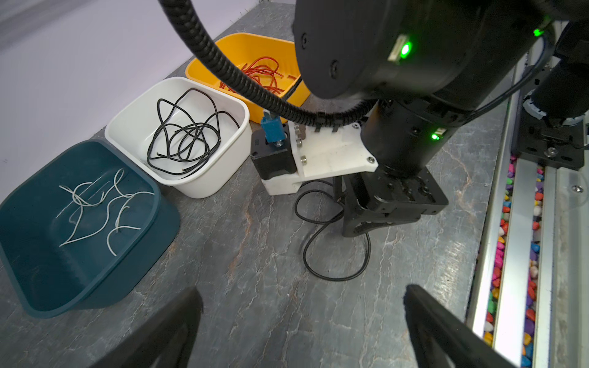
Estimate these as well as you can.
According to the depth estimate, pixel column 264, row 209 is 30.2 centimetres from the camera.
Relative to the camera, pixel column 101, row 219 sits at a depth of 33.2 centimetres.
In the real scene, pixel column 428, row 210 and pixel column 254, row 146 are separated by 14.1 centimetres, point to point.
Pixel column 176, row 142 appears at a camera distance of 39.7 centimetres.
